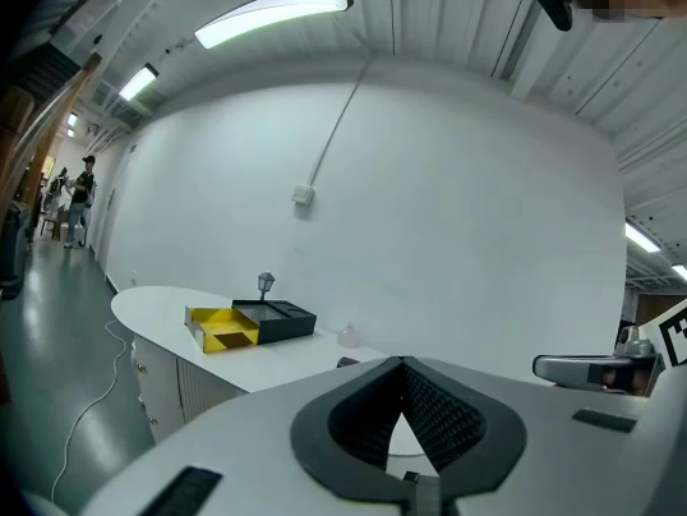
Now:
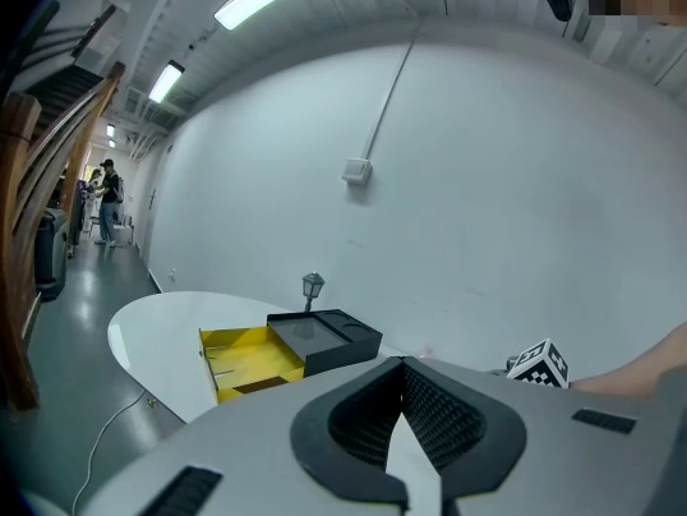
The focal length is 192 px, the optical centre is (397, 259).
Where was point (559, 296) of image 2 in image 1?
[453, 289]
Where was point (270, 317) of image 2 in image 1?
[234, 302]
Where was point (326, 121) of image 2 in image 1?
[282, 148]
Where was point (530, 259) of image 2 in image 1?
[428, 261]
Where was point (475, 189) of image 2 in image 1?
[389, 210]
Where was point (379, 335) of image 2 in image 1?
[314, 316]
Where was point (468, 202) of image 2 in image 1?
[383, 220]
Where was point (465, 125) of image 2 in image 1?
[387, 160]
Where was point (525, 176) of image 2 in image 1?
[428, 200]
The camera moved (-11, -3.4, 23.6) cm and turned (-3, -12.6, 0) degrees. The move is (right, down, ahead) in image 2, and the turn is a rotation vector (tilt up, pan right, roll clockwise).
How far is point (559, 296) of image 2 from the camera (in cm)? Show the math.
Match in image 1: (453, 289)
Lens distortion: too large to triangulate
Depth ≈ 50.7 cm
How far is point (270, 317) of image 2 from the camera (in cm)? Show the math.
Match in image 1: (234, 302)
Lens distortion: too large to triangulate
Depth ≈ 44.1 cm
